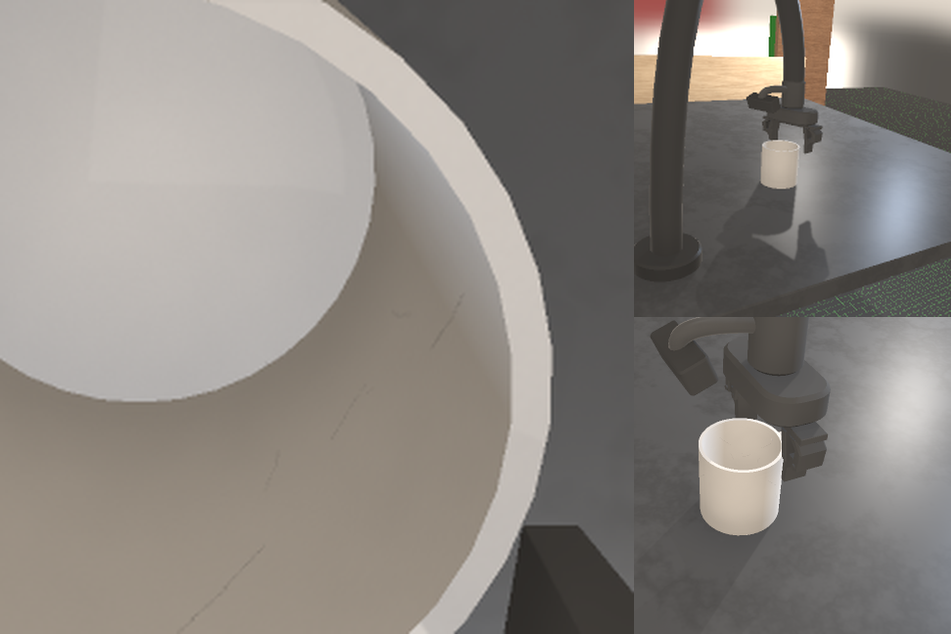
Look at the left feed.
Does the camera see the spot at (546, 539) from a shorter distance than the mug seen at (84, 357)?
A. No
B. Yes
B
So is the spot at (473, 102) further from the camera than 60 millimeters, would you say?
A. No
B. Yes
B
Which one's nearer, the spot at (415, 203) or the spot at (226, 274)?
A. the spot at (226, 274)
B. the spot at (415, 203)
B
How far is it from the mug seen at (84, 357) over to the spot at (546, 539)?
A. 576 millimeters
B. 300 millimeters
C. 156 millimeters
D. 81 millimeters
D
